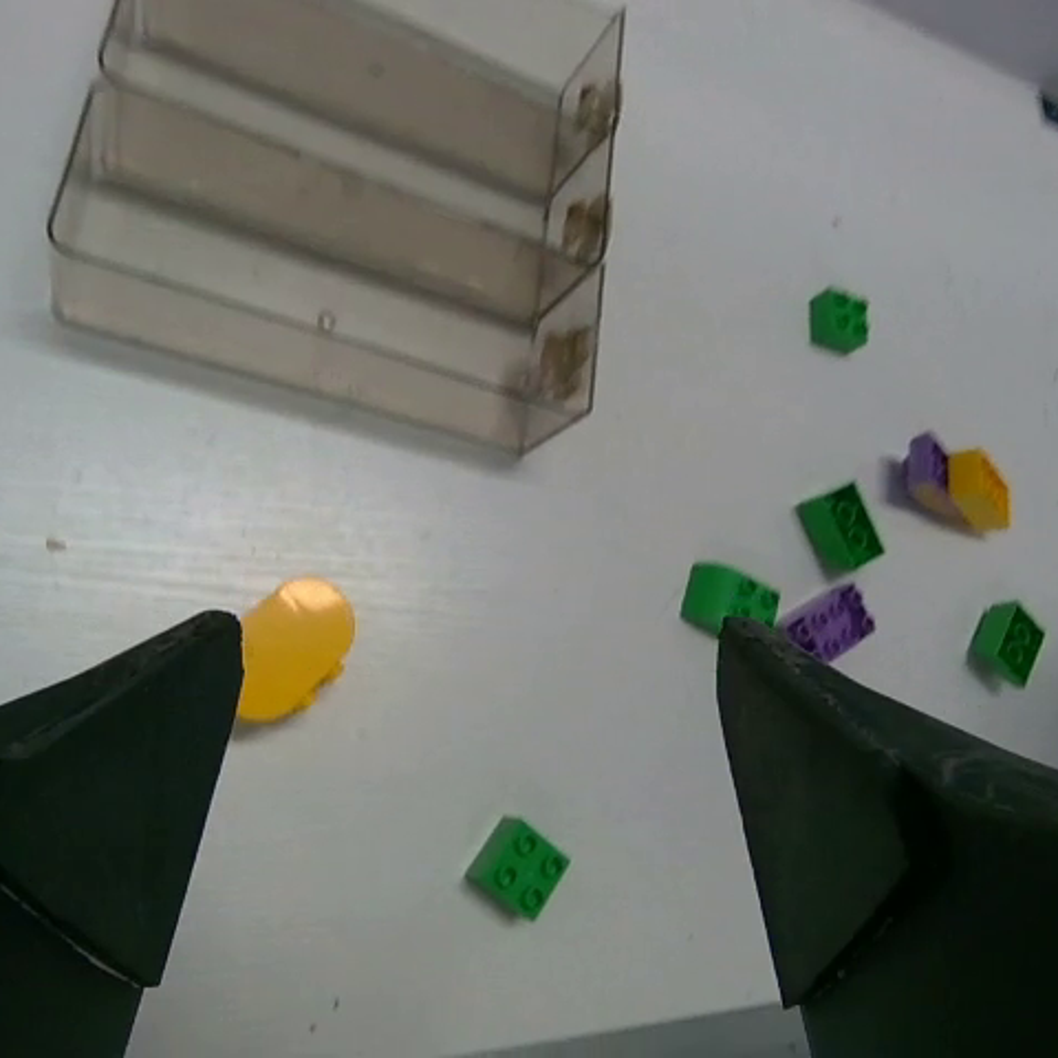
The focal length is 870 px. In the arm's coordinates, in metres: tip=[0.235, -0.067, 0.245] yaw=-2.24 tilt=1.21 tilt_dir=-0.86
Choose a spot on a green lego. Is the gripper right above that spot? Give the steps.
Green lego: at (519, 865)
Spot straight below the gripper: (229, 721)
Gap right in the picture ~ 0.124 m
Gap up in the picture ~ -0.059 m
Picture right, in the arm's axes = (cos(yaw), sin(yaw)) = (cos(-2.24), sin(-2.24)) = (-0.620, -0.784)
Picture up, in the arm's axes = (-sin(yaw), cos(yaw)) = (0.784, -0.620)
Move = gap right * picture right + gap up * picture up = 0.124 * (-0.620, -0.784) + (-0.059) * (0.784, -0.620) = (-0.123, -0.061) m
Goal = tip + move = (0.235, -0.067) + (-0.123, -0.061) = (0.112, -0.128) m
Distance to move = sqrt((-0.123)**2 + (-0.061)**2) = 0.137 m
Lined up (within 0.02 m)? 0.137 >= 0.02, so no
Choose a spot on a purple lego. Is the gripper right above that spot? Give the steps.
Purple lego: at (834, 622)
Spot straight below the gripper: (229, 721)
Gap right in the picture ~ 0.321 m
Gap up in the picture ~ 0.064 m
Picture right, in the arm's axes = (cos(yaw), sin(yaw)) = (cos(-2.24), sin(-2.24)) = (-0.620, -0.784)
Picture up, in the arm's axes = (-sin(yaw), cos(yaw)) = (0.784, -0.620)
Move = gap right * picture right + gap up * picture up = 0.321 * (-0.620, -0.784) + 0.064 * (0.784, -0.620) = (-0.149, -0.291) m
Goal = tip + move = (0.235, -0.067) + (-0.149, -0.291) = (0.086, -0.358) m
Distance to move = sqrt((-0.149)**2 + (-0.291)**2) = 0.327 m
Lined up (within 0.02 m)? 0.327 >= 0.02, so no
